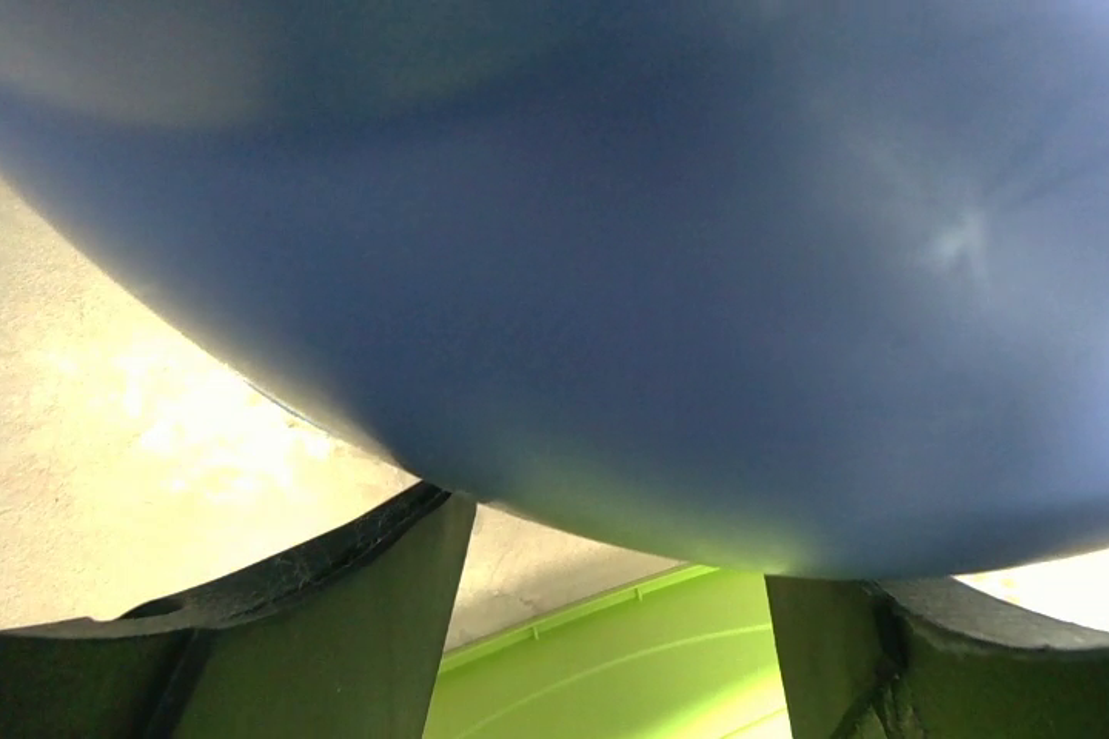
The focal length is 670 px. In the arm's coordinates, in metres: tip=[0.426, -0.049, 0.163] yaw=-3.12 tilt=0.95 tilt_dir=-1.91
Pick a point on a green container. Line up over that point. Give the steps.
Green container: pixel (649, 662)
Spot straight below the gripper: (472, 439)
Error right in the image ≈ 0.061 m
Error up in the image ≈ -0.088 m
Image right, in the arm's axes = (cos(yaw), sin(yaw)) = (cos(-3.12), sin(-3.12)) = (-1.000, -0.022)
Image up, in the arm's axes = (-sin(yaw), cos(yaw)) = (0.022, -1.000)
Move = error right × image right + error up × image up = 0.061 × (-1.000, -0.022) + (-0.088) × (0.022, -1.000) = (-0.063, 0.087) m
Target = tip + move = (0.426, -0.049) + (-0.063, 0.087) = (0.363, 0.038) m
Length of the move = √((-0.063)² + 0.087²) = 0.107 m
Lined up already (within 0.02 m)? 0.107 ≥ 0.02, so no
